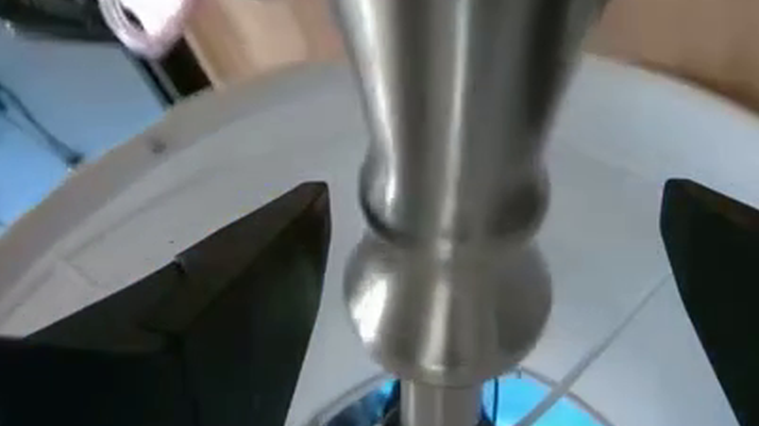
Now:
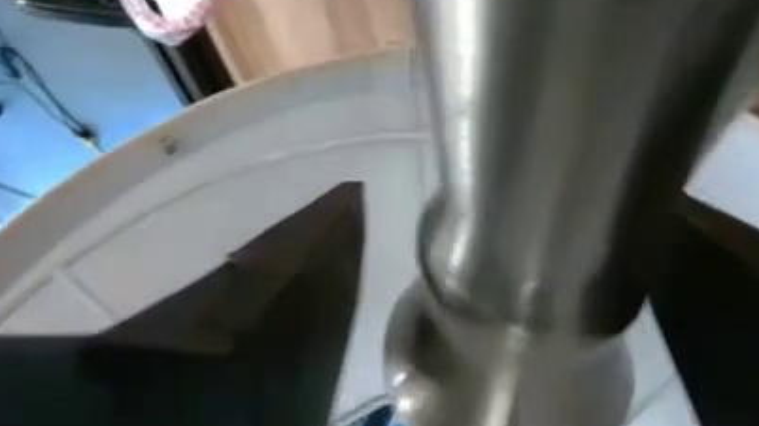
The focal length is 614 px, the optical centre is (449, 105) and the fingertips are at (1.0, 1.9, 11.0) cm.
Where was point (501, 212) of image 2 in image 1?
[418, 152]
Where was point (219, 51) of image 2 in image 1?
[201, 63]
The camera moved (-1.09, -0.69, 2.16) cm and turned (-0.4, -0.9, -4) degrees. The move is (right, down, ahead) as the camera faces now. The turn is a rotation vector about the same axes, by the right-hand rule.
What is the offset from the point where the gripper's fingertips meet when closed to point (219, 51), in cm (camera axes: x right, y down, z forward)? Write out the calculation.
In image 1: (201, 63)
Lens distortion: small
Without the rotation = (201, 63) rotated by (0.4, 0.9, 4) degrees = (216, 42)
Parallax in y = 42 − 51 = -9 px, too small to triangulate
Estimated depth ≈ 29.9 cm
Right of the camera = (x − centre x) × depth ÷ focal length = (219 − 449) × 29.9 ÷ 614 = -11.2 cm
Down from the camera = (y − centre y) × depth ÷ focal length = (51 − 105) × 29.9 ÷ 614 = -2.6 cm
From the fingertips = (right, down, depth) − fingertips = (-11.2, -2.6, 29.9) − (1.0, 1.9, 11.0) = (-12.2, -4.5, 18.9) cm
Between the fingers? no
